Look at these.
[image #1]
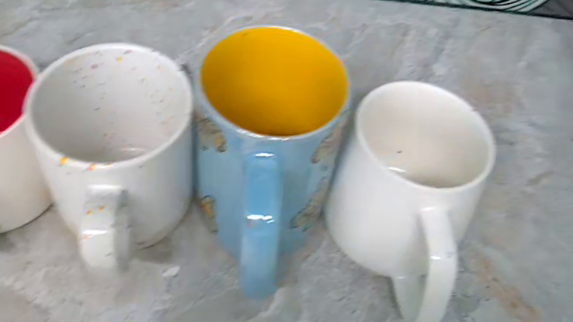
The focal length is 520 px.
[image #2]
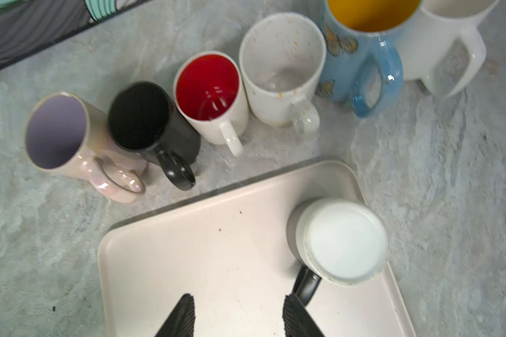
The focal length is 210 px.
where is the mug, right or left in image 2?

left

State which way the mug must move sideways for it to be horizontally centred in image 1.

left

